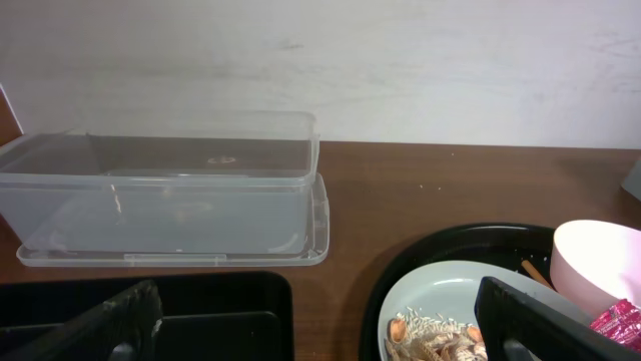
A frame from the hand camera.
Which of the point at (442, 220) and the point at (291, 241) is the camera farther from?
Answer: The point at (442, 220)
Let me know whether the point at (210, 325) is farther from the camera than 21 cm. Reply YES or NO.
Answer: YES
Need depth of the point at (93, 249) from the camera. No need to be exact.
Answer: 34 cm
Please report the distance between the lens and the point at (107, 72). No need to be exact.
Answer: 55 cm
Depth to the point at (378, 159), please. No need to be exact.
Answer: 56 cm
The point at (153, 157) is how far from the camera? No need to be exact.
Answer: 52 cm
